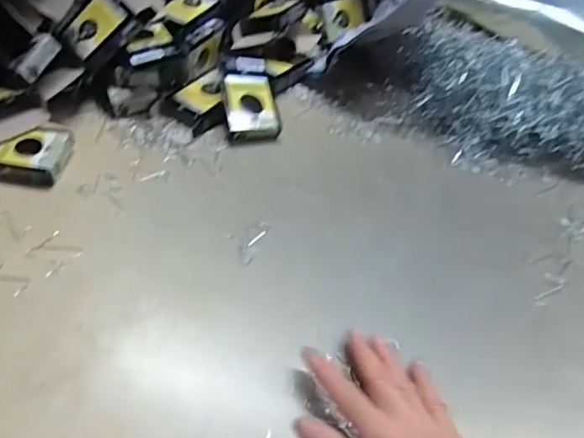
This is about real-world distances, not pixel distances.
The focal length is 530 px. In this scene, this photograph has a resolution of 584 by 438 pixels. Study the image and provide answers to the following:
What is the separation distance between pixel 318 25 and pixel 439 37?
145 millimetres

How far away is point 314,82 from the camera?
644 millimetres

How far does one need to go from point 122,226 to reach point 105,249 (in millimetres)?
28

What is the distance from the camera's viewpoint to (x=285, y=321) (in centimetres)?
41.4

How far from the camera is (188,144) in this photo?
537mm

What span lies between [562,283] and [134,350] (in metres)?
0.363

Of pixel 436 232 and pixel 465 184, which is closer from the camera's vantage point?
pixel 436 232

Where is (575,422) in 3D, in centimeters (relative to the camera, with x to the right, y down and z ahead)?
(20.3, 14.6, 38.7)

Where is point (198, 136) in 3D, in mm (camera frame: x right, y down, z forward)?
(-96, -85, 543)

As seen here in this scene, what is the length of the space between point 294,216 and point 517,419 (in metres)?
0.238

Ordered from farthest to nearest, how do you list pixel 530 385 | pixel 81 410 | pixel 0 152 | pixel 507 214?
pixel 507 214
pixel 0 152
pixel 530 385
pixel 81 410

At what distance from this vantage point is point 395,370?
14.96 inches

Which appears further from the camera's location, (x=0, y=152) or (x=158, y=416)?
(x=0, y=152)

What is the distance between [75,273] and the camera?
0.417 m

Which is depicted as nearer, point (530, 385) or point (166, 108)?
point (530, 385)

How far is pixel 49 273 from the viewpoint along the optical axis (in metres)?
0.415

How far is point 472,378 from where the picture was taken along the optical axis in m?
0.405

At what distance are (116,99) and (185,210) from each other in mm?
160

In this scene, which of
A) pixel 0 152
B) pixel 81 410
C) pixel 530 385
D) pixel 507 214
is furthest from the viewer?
pixel 507 214

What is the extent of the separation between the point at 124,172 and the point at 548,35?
0.582 metres

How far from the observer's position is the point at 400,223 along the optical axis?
49.1 centimetres

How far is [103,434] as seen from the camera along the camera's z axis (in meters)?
0.340

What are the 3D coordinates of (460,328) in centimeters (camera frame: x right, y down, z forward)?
(13.4, 8.8, 42.9)
